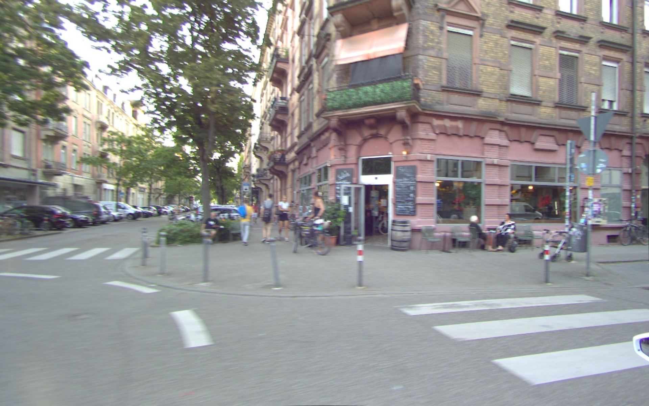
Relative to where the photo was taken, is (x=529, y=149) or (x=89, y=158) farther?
(x=89, y=158)

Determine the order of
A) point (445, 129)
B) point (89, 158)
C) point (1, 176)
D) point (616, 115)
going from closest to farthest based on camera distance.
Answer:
point (445, 129) → point (616, 115) → point (1, 176) → point (89, 158)

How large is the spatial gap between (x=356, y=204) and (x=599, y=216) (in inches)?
392

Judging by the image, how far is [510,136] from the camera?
12491 millimetres

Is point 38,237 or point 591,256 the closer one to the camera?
point 591,256

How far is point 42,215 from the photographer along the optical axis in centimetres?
1822

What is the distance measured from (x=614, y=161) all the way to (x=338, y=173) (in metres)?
12.0

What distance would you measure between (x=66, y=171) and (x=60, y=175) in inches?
58.7

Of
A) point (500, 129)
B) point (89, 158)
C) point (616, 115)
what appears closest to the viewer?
point (500, 129)

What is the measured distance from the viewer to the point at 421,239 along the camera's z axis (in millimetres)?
11054

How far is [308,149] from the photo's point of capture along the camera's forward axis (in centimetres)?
1682

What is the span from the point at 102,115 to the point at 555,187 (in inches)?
1917

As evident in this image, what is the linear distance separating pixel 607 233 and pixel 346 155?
11802mm

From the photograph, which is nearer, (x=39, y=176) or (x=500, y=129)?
(x=500, y=129)

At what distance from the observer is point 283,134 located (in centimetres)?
2476

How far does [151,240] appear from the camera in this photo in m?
14.1

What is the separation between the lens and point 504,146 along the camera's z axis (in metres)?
12.4

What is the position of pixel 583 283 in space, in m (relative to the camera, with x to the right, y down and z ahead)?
(5.41, 1.57, 7.01)

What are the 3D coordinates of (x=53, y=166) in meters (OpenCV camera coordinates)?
(-25.99, -3.58, 31.60)

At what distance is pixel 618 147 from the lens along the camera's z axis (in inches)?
556

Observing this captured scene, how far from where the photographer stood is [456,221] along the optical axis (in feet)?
38.0

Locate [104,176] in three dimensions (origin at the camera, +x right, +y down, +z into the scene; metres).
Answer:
(-28.81, -3.54, 43.07)

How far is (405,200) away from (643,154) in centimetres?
1301
